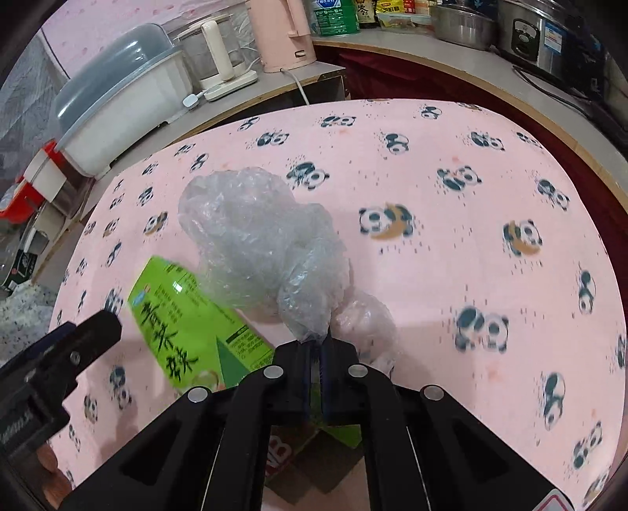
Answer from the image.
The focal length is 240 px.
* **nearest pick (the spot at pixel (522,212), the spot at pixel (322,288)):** the spot at pixel (322,288)
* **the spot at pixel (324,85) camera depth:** 43.1 centimeters
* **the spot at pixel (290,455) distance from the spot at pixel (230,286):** 8.3 centimeters
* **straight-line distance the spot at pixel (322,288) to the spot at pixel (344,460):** 8.6 centimeters
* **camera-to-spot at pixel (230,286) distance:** 10.0 centimeters
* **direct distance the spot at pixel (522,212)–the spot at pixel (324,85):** 48.7 centimeters
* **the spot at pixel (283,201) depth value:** 10.2 centimeters
